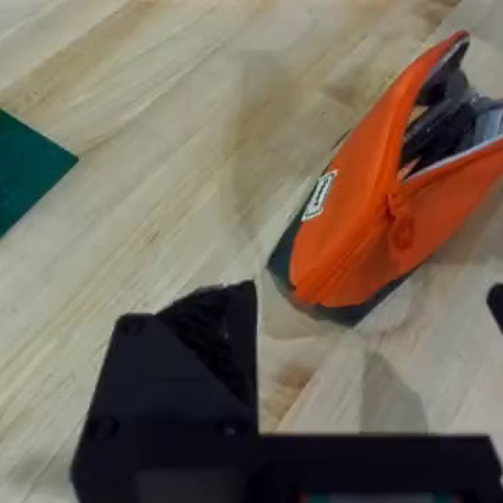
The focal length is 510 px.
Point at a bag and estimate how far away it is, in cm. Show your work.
Location: (428, 151)
Edges: (346, 137), (455, 231)
Size in pixels = √((455 − 346)² + (231 − 137)²) = 144 px
Real size ≈ 9.7 cm
Distance from the camera = focal length × real size ÷ size in pixels = 510 × 9.7 ÷ 144 = 34.4 cm
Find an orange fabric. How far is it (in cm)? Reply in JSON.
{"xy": [389, 218], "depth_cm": 28.8}
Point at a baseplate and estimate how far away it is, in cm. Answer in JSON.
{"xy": [28, 162], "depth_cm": 37.2}
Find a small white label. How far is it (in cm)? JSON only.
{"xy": [313, 210], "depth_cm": 33.8}
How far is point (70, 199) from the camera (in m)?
0.366
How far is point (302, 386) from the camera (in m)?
0.333
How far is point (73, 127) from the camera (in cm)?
39.2
